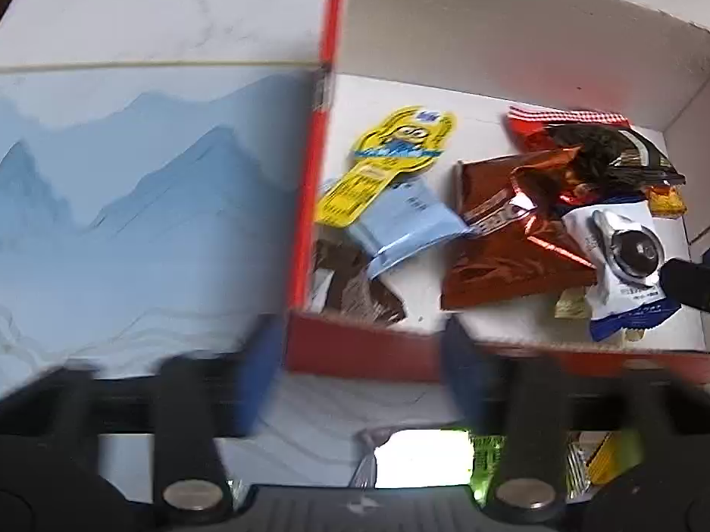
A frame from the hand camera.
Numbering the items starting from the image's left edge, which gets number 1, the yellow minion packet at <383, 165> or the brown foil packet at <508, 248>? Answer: The yellow minion packet
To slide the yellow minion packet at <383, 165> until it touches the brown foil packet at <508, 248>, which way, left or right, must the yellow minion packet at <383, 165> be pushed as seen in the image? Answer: Right
